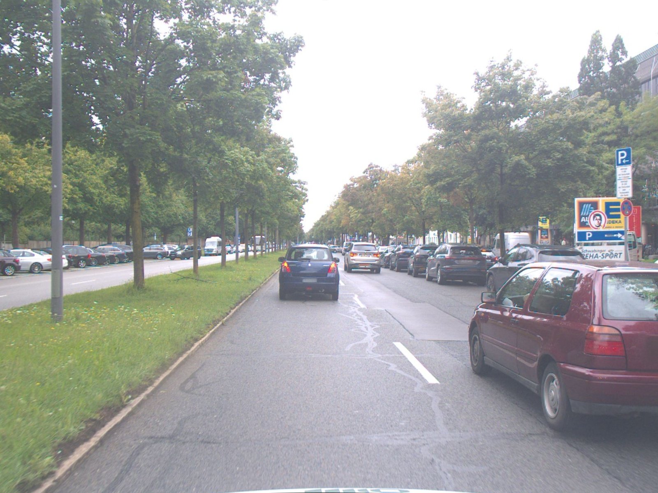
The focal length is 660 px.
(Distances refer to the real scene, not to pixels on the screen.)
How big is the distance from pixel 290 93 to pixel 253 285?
20.1ft

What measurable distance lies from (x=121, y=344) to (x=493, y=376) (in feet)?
15.0

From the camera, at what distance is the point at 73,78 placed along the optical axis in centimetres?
1338

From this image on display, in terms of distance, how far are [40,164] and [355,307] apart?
129ft

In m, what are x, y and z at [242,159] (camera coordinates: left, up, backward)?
(3.00, 2.86, -22.88)

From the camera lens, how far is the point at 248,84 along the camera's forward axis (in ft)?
50.9

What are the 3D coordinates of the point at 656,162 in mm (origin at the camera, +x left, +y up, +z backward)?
(-26440, 6482, -53781)

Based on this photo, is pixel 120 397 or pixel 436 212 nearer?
pixel 120 397

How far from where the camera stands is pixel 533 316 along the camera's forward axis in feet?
21.1

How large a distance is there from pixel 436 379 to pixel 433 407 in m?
1.26

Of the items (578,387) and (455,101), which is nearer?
(578,387)

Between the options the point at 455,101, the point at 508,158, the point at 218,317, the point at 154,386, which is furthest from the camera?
the point at 455,101

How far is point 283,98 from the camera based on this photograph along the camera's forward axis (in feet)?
54.5

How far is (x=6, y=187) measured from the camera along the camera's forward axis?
3913 cm

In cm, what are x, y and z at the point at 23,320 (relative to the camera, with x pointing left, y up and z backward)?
(505, -117, -1093)

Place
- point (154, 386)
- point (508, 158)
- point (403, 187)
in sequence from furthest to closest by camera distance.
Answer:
point (403, 187) → point (508, 158) → point (154, 386)

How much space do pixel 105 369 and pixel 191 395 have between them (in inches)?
35.4

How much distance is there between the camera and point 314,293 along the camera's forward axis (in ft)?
57.5

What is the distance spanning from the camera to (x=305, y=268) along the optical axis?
17493 millimetres

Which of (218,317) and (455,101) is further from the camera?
(455,101)

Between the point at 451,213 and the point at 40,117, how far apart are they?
30.1m

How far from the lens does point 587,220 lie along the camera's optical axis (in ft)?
66.4

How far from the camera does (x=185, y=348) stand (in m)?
8.83
